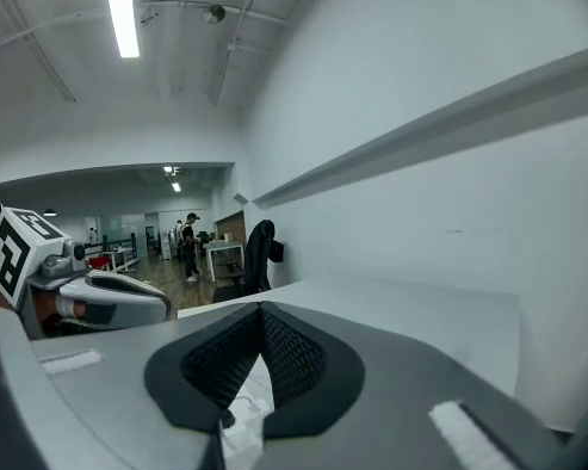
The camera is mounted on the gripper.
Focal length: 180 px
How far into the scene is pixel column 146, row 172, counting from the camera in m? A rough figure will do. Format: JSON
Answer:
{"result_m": 4.0}
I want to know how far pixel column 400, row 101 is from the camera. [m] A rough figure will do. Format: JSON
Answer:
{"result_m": 0.6}
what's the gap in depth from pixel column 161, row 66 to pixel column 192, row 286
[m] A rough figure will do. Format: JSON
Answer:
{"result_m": 2.1}
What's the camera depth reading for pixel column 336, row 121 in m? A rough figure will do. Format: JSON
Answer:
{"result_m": 1.0}
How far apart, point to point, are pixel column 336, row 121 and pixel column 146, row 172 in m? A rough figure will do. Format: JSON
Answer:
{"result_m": 5.7}
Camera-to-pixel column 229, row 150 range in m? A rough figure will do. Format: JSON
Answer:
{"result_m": 2.5}
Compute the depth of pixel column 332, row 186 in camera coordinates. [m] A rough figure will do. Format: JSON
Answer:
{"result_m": 1.4}
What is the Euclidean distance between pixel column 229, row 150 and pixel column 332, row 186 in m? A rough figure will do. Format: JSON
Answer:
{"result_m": 2.0}
